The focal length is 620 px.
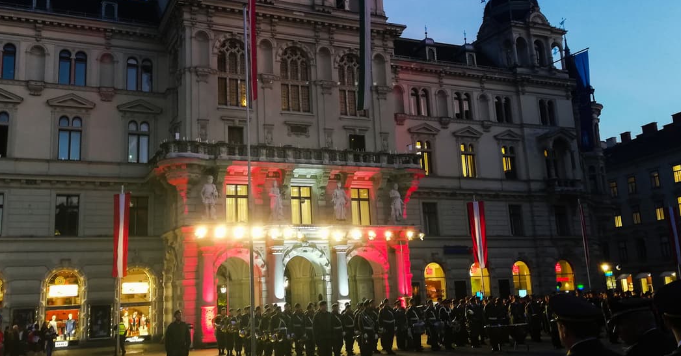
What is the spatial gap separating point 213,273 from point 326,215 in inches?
295

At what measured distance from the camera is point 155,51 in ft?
128

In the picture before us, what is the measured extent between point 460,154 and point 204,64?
2082 cm

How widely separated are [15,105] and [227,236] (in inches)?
575

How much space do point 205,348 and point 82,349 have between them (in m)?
6.78

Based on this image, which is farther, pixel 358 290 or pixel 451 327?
pixel 358 290

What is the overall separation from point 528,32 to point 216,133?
2839 cm

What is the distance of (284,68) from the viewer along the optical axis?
37.9 m

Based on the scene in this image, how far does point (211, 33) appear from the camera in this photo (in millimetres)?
35462

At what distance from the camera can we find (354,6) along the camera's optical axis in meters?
40.9

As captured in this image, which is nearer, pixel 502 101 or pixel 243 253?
pixel 243 253

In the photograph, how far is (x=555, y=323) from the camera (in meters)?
24.3

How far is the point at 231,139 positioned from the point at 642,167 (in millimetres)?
45696

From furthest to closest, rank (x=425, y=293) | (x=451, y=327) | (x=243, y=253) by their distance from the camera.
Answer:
(x=425, y=293), (x=243, y=253), (x=451, y=327)

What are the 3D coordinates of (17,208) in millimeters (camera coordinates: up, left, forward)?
(-1680, 17740, 34043)

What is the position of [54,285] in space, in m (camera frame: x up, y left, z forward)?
(-5.92, 15.76, 34.26)

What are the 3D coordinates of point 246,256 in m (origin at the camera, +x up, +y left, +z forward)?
(-4.20, 5.00, 33.27)

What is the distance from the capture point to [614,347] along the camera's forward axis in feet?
72.2

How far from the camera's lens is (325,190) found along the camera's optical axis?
120ft

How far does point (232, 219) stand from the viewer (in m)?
34.1

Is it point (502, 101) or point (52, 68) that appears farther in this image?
point (502, 101)

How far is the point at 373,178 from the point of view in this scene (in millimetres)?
38226

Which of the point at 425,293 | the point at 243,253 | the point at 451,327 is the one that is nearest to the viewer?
the point at 451,327
